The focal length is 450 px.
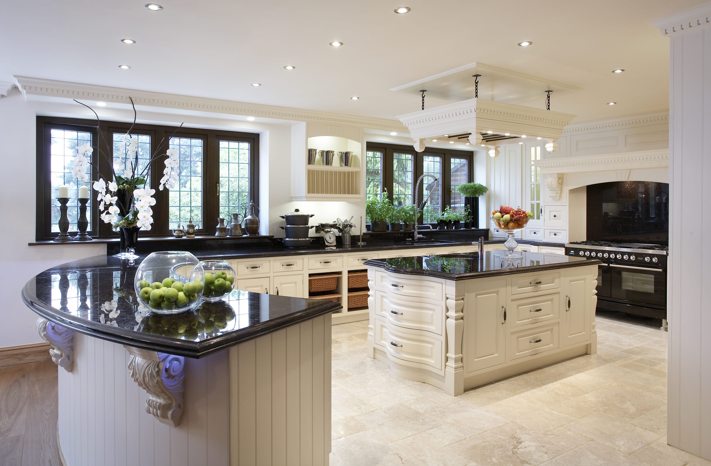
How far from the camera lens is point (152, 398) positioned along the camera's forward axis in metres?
1.60

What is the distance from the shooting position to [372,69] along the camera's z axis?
3.76m

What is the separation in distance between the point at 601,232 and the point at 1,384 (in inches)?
272

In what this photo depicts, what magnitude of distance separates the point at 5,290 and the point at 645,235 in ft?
23.6

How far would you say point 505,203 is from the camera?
7.23 m

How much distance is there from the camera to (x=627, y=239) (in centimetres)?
605

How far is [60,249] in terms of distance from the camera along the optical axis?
4.35 metres

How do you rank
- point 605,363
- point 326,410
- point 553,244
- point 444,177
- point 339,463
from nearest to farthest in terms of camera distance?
point 326,410, point 339,463, point 605,363, point 553,244, point 444,177

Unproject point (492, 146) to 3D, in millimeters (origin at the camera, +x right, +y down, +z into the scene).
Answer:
(1344, -848, 4457)

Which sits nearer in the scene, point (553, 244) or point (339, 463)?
point (339, 463)

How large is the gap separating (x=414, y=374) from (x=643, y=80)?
331 cm

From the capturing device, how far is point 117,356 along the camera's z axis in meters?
1.82

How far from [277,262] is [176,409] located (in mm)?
3399

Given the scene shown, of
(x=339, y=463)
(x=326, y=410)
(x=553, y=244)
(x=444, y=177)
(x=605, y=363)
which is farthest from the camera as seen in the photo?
(x=444, y=177)

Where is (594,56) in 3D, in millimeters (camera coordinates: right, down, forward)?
(1799, -1333, 3426)

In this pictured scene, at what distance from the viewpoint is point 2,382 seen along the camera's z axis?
3635mm

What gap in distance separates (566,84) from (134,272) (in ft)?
13.0

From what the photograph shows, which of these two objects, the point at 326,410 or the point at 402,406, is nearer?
the point at 326,410

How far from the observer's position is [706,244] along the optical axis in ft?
7.99

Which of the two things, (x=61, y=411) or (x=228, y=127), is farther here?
(x=228, y=127)

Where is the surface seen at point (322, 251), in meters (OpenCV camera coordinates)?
(-0.38, 0.22, 5.23)

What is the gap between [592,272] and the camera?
423 centimetres

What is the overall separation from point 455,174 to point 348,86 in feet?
12.2
